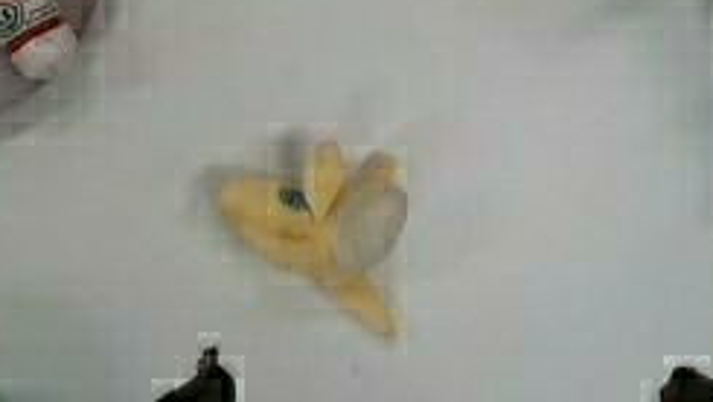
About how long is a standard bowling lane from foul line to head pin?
It is about 18 metres, or 60 feet, long.

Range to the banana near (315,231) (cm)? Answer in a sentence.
That's 48.3 cm.

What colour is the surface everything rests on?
Pale greyish white

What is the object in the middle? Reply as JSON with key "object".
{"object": "soft-looking yellow and pale grey item resembling a peeled banana"}

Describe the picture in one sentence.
A yellow and pale grey item with petal-like flaps lies on a pale surface, with a white item with a red band at the top left and dark gripper tips at the bottom edge.

